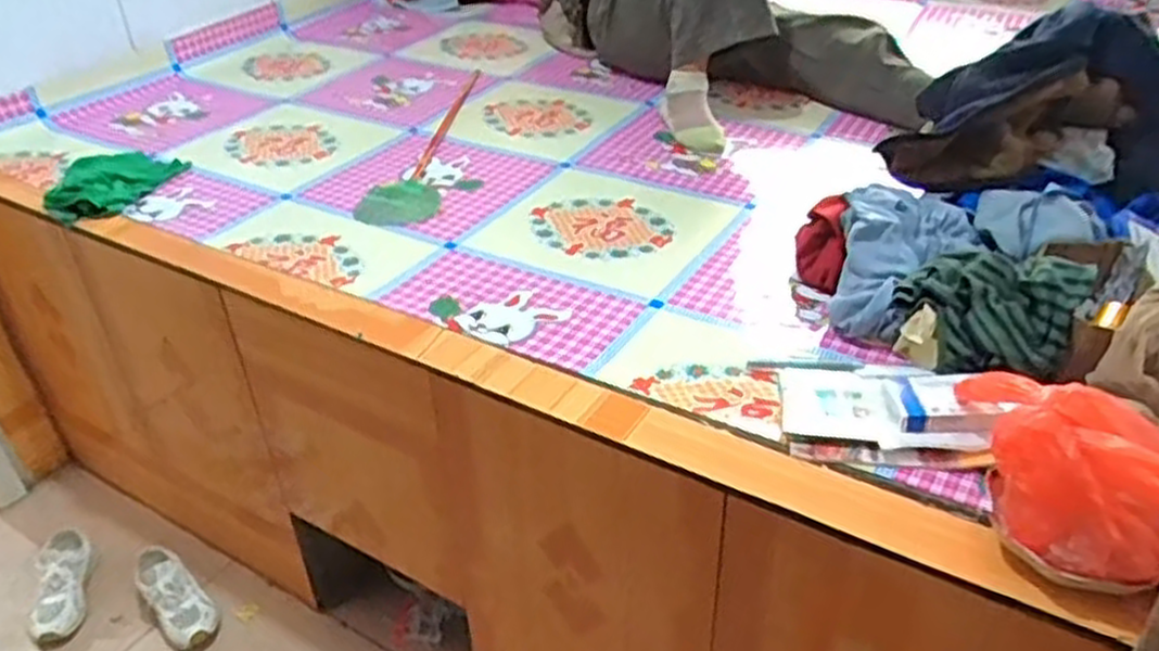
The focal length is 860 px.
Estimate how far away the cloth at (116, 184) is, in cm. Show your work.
Edge pixels: (45, 193), (190, 167)
Physical size ~ 25.2 cm
Size in the image = sqrt((190 - 45)**2 + (193 - 167)**2) = 147 px
Depth = focal length * physical size / size in the image = 860 * 25.2 / 147 = 147.4 cm
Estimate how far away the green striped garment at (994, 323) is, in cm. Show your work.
Edge pixels: (892, 304), (1079, 319)
Physical size ~ 21.5 cm
Size in the image = sqrt((1079 - 892)**2 + (319 - 304)**2) = 188 px
Depth = focal length * physical size / size in the image = 860 * 21.5 / 188 = 98.4 cm
